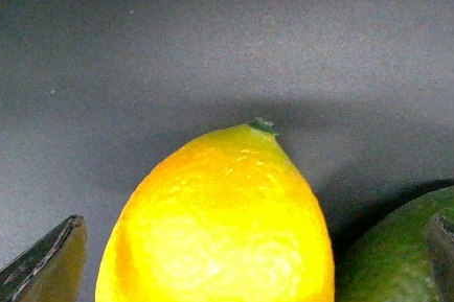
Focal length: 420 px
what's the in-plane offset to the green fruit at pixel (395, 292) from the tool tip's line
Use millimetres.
37 mm right; 15 mm down

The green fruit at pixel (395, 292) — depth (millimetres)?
104 mm

